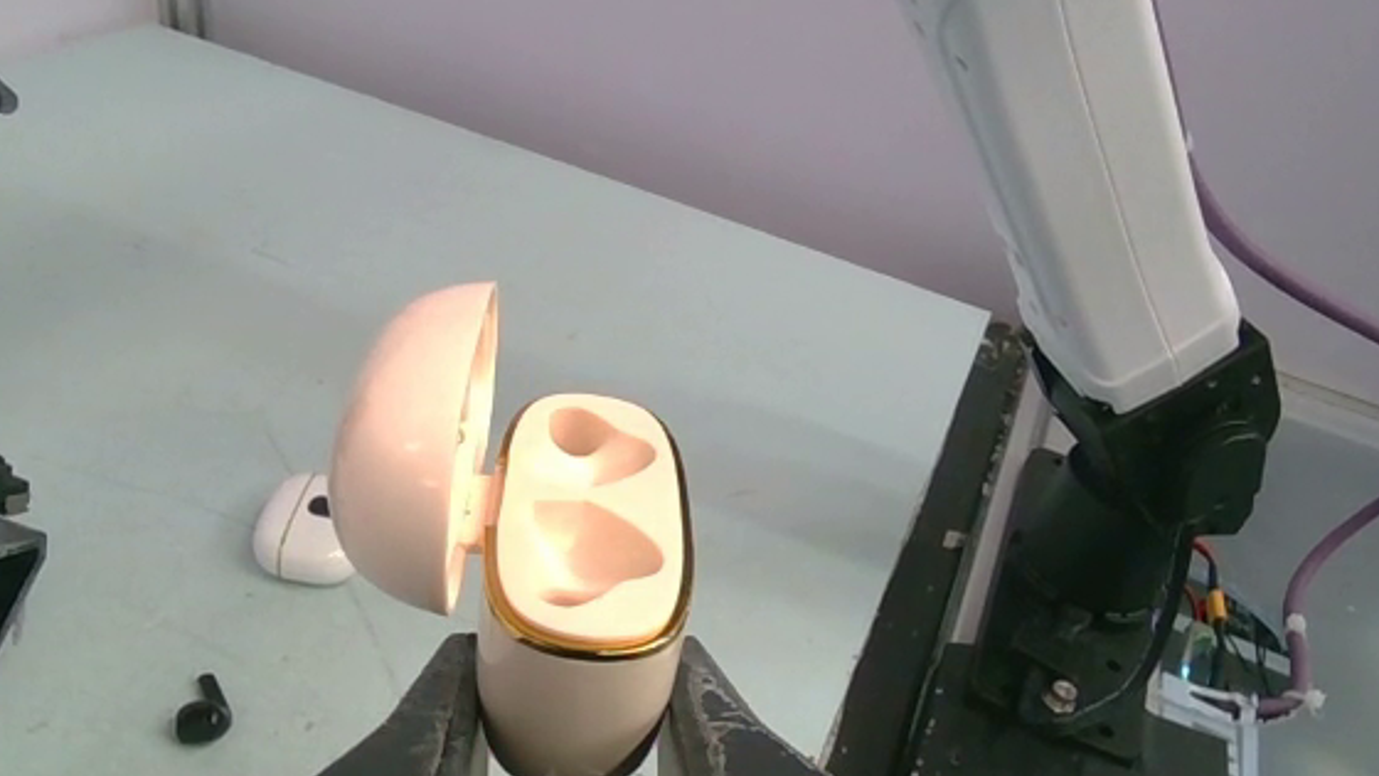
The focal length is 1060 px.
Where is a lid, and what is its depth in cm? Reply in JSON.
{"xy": [407, 484], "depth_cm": 10.0}
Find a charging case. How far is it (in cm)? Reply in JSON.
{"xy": [574, 513], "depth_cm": 11.9}
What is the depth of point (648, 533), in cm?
11.6
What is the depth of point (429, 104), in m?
0.835
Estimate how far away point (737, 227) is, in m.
0.733
